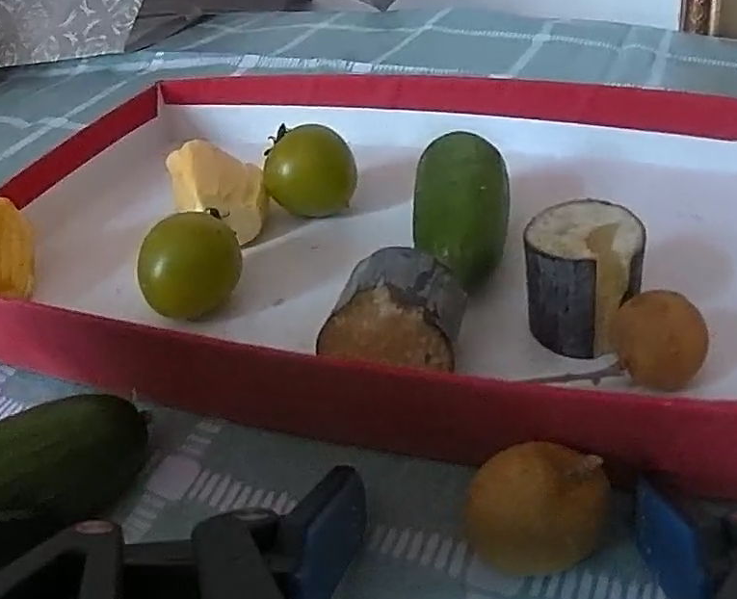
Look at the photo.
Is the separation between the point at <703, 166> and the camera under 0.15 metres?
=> Nope
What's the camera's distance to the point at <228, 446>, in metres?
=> The camera is 0.193 metres from the point at <228, 446>.
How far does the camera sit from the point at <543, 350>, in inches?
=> It's 8.1 inches away.
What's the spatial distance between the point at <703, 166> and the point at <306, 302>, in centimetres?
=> ~17.9 centimetres
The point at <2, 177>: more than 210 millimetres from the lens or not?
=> Yep
